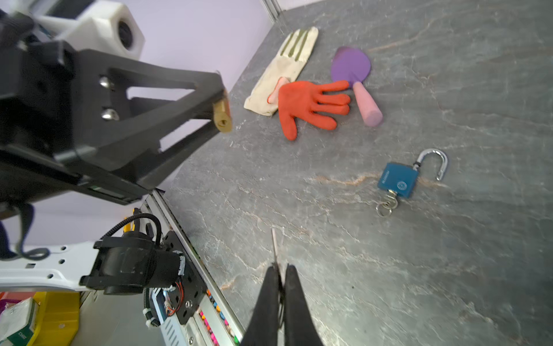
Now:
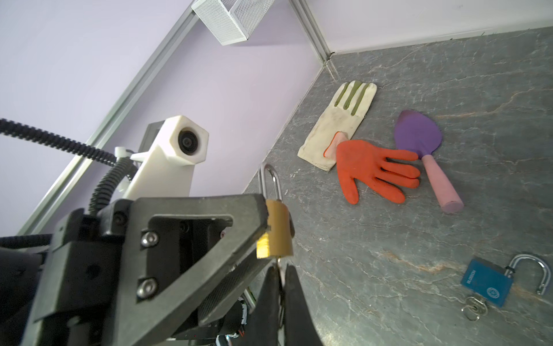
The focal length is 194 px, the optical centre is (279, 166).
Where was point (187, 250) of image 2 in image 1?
moved
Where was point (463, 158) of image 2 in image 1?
[387, 81]
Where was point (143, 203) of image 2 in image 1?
moved
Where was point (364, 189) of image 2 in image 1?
[303, 126]
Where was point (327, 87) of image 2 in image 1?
[276, 41]
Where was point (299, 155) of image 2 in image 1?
[245, 106]
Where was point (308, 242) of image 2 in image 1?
[249, 185]
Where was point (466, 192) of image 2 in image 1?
[388, 109]
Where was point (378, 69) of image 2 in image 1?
[321, 17]
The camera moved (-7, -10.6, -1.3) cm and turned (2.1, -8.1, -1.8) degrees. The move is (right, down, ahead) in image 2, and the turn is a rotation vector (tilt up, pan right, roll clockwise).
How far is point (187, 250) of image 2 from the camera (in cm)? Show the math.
In image 1: it moved, so can't triangulate
Depth by eye ~ 11.9 cm
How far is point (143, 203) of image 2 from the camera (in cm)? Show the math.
In image 1: it moved, so can't triangulate
Depth by eye ~ 10.7 cm
